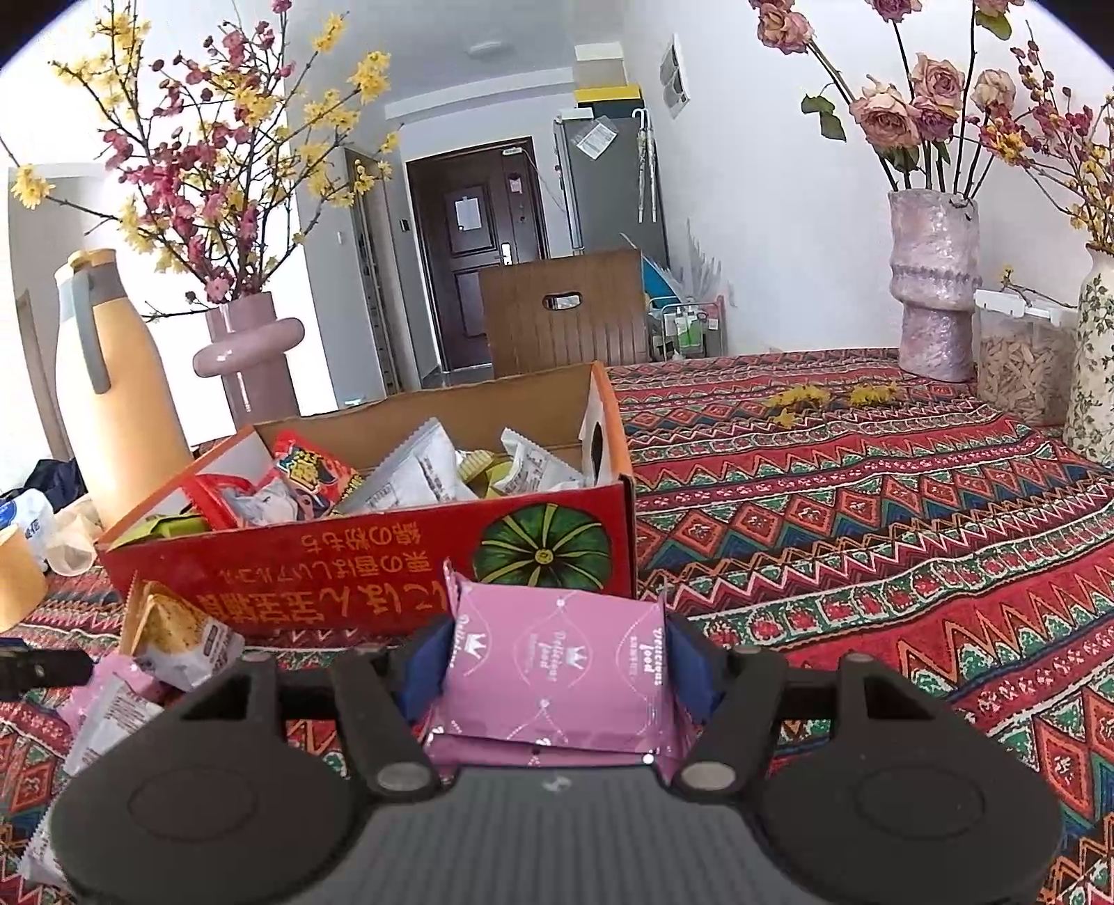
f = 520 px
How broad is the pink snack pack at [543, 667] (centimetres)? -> 4.9 centimeters.
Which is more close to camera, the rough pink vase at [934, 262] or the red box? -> The red box.
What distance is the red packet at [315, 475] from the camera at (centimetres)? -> 34.0 centimeters.
